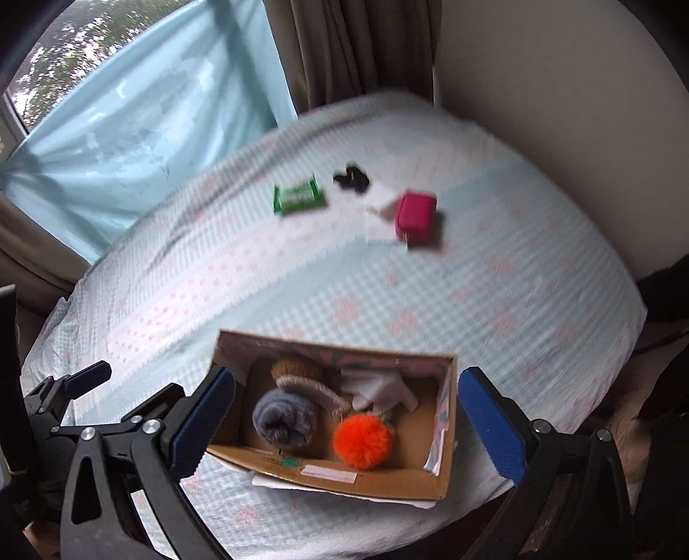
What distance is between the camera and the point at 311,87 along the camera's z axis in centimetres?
66.8

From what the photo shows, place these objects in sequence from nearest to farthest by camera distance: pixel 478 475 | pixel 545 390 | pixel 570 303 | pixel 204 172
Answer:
pixel 478 475 < pixel 545 390 < pixel 570 303 < pixel 204 172

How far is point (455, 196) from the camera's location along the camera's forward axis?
0.49 metres

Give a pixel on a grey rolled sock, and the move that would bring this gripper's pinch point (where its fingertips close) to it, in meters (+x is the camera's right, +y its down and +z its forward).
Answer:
(284, 418), offset (-0.077, 0.119, 0.170)

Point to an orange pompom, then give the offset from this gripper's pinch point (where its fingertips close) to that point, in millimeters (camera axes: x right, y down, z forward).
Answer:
[364, 440], offset (22, 138, 152)

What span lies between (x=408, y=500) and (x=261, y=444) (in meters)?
0.23

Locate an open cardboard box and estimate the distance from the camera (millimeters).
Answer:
[379,478], 256 millimeters

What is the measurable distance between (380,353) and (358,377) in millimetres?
66

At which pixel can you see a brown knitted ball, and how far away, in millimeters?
(297,366), 334 millimeters

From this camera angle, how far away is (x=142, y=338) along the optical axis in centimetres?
47.7

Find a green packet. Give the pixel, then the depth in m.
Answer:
(298,196), 0.520 m

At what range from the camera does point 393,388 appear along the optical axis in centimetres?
31.1

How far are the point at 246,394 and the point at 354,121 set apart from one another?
74.4 cm

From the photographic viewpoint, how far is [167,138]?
0.69 metres

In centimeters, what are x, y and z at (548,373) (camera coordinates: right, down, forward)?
(32.0, 12.4, 31.0)

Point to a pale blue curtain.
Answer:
(142, 125)

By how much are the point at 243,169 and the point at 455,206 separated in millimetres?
545

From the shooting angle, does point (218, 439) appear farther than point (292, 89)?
No

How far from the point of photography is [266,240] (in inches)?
20.76

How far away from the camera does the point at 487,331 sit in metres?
0.37

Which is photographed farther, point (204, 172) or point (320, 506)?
point (204, 172)

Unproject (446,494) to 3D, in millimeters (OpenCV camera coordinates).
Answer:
(141, 278, 268)

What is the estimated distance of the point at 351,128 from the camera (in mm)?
648
